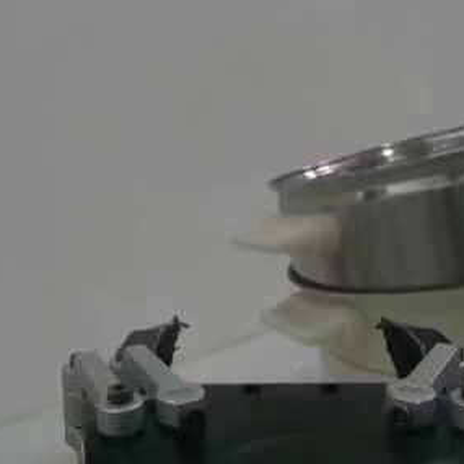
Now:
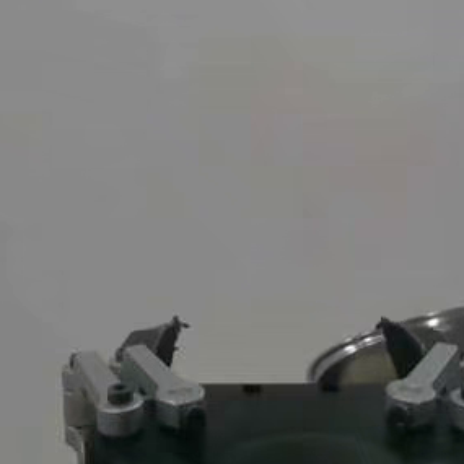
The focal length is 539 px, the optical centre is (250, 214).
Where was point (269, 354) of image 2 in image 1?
[227, 214]
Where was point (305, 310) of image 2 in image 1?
[261, 171]
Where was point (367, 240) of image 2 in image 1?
[319, 101]
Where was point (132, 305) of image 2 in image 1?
[89, 169]
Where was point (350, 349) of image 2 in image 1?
[308, 174]
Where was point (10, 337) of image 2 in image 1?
out of view
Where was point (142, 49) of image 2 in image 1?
out of view
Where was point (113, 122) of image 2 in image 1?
out of view
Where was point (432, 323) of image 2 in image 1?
[384, 155]
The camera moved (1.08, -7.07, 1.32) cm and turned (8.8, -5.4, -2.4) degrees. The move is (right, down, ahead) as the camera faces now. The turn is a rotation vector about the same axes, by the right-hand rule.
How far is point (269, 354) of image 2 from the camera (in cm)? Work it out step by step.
Same point in image 1: (227, 214)
Lens distortion: small
With the camera's turn undone = (227, 214) rotated by (-8.8, 5.4, 2.4) degrees = (276, 298)
Shift in y = 298 − 354 = -56 px
Pixels from centre = 298 − 214 = 84 px
Depth = (focal length × move down − pixels from centre × move ahead) / shift = (539 × (-7.07) − 84 × 1.32) / (-56) = (-3810.73 − 110.88) / (-56) = -3921.61 / (-56) = 70.0 cm
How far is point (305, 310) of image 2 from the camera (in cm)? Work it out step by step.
Same point in image 1: (261, 171)
Lens distortion: small
With the camera's turn undone = (261, 171) rotated by (-8.8, 5.4, 2.4) degrees = (312, 256)
Shift in y = 256 − 310 = -54 px
Pixels from centre = 256 − 214 = 42 px
Depth = (focal length × move down − pixels from centre × move ahead) / shift = (539 × (-7.07) − 42 × 1.32) / (-54) = (-3810.73 − 55.44) / (-54) = -3866.17 / (-54) = 71.6 cm
